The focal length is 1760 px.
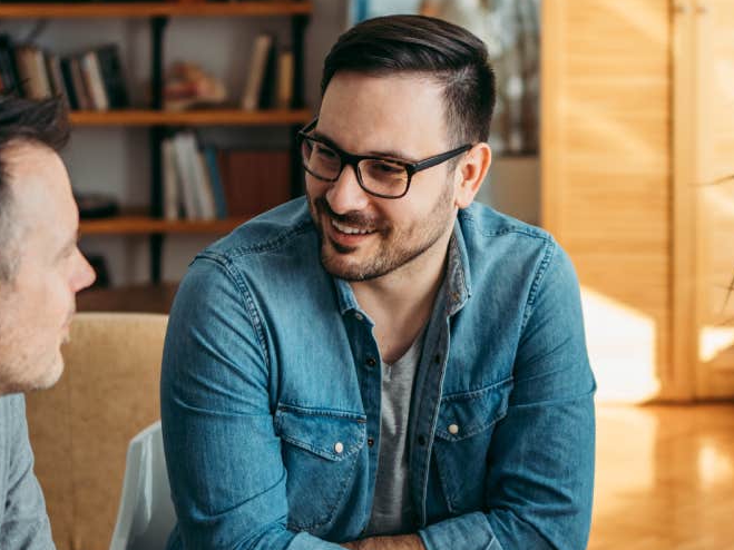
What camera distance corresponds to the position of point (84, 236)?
701 cm

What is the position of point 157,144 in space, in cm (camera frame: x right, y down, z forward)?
(-83, -52, 703)

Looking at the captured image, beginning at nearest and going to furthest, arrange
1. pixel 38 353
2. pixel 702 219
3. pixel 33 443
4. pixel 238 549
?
pixel 38 353
pixel 238 549
pixel 33 443
pixel 702 219

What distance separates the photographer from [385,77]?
6.05ft

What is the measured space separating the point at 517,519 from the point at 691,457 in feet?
11.9

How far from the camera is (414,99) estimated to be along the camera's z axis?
184 cm

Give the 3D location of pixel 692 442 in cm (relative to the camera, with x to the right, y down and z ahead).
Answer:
(104, 54, 559)

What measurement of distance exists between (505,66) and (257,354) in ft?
14.7

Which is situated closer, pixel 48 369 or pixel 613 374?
pixel 48 369

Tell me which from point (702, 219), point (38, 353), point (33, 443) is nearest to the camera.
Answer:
point (38, 353)

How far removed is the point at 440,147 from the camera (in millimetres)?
1859

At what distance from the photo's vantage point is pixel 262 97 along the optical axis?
6.92 meters

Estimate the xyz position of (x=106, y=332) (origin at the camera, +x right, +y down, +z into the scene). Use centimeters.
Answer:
(-43, 9, 290)

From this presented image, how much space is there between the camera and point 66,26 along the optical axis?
6.97 metres

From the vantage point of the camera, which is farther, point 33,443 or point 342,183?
point 33,443

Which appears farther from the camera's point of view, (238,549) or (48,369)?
(238,549)

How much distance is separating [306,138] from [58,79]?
5052 mm

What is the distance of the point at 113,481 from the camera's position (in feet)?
9.63

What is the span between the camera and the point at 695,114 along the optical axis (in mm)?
5976

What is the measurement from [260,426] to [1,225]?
1.72 feet

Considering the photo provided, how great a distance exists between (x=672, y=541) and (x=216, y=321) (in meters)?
2.89

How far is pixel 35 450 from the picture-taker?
116 inches
